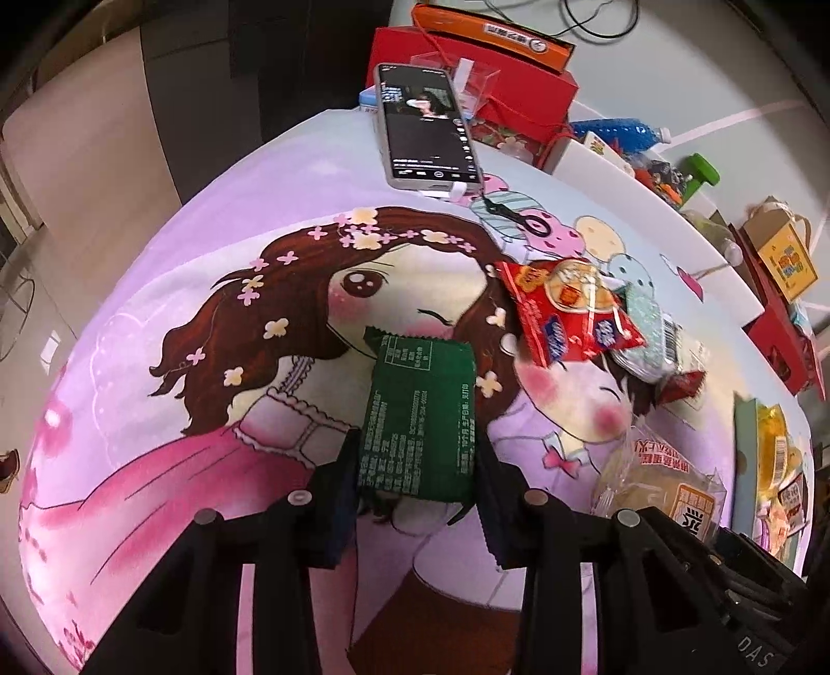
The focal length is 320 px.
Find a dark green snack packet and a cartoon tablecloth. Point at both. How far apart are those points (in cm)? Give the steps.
Dark green snack packet: at (420, 410), depth ≈ 11.1 cm
Cartoon tablecloth: at (156, 416), depth ≈ 12.0 cm
Offset in the image plane ≈ 13.2 cm
Depth offset = 12.0 - 11.1 = 0.9 cm
Straight-line distance = √(offset in the image plane² + depth offset²) = √(13.2² + 0.9²) = 13.2 cm
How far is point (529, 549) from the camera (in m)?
0.064
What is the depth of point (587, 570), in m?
0.114
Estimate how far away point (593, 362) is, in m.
0.178
